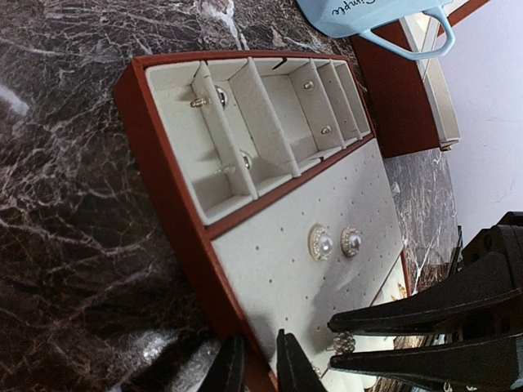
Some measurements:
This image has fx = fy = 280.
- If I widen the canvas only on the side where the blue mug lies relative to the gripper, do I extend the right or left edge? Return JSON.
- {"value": "right"}
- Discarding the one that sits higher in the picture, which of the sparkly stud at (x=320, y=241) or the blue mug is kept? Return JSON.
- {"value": "the sparkly stud"}
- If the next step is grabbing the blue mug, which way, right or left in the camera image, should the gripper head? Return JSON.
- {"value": "right"}
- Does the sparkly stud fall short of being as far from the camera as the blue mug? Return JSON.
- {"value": "yes"}
